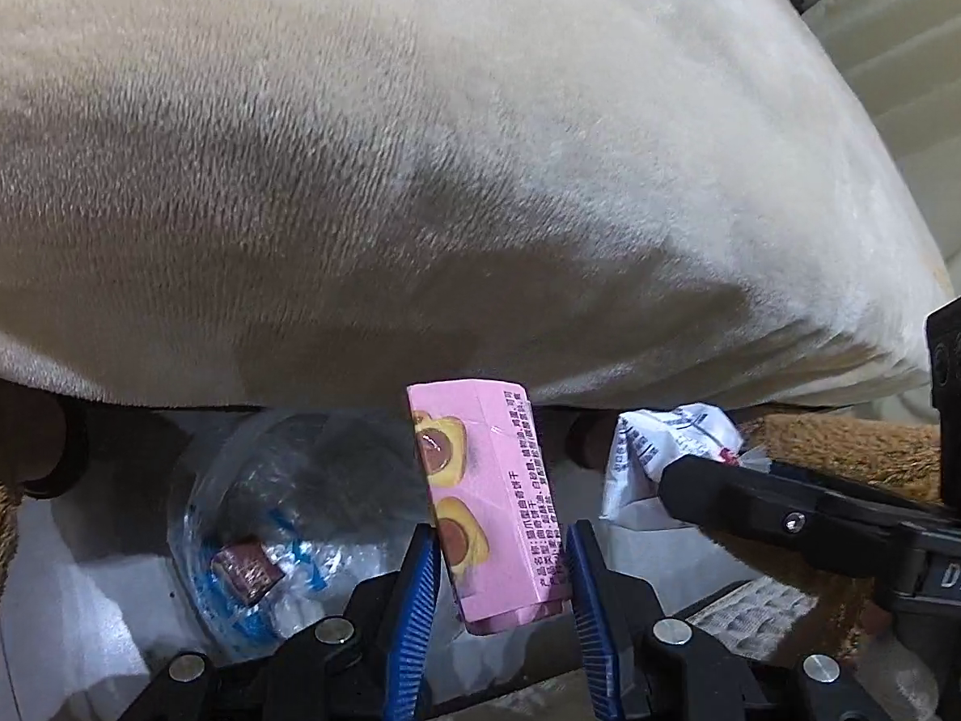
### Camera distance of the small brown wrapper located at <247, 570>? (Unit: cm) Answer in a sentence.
The small brown wrapper located at <247, 570> is at a depth of 41.3 cm.

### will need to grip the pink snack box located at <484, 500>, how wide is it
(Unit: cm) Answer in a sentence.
The span of the pink snack box located at <484, 500> from edge to edge is 2.9 cm.

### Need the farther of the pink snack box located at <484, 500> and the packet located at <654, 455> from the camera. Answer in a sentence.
Comparing the packet located at <654, 455> and the pink snack box located at <484, 500>, the more distant object is the packet.

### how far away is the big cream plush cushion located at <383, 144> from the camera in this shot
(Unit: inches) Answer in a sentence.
The big cream plush cushion located at <383, 144> has a depth from the camera of 3.7 in.

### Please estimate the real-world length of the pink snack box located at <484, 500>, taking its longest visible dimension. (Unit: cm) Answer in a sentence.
The length of the pink snack box located at <484, 500> is about 6.1 cm.

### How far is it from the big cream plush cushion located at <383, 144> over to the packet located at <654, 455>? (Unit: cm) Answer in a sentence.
The big cream plush cushion located at <383, 144> and the packet located at <654, 455> sit about 11.0 cm from each other.

